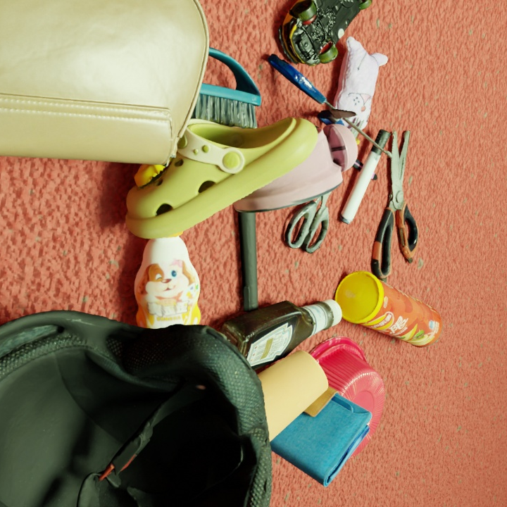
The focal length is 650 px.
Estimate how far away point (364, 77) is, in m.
0.767
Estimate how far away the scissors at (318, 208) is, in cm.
77.9
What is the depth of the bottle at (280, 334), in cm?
78.1
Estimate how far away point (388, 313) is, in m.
0.904
